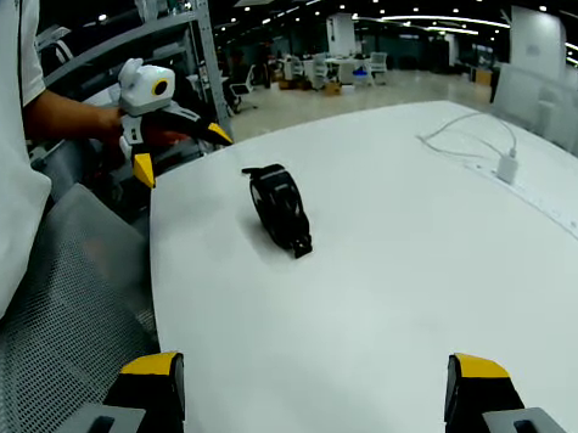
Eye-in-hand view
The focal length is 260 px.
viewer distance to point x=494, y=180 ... 37 cm
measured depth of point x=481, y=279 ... 22 cm
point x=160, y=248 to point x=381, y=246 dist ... 31 cm
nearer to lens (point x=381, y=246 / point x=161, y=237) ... point x=381, y=246
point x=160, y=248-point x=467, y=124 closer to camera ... point x=160, y=248
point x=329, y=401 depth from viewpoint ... 16 cm
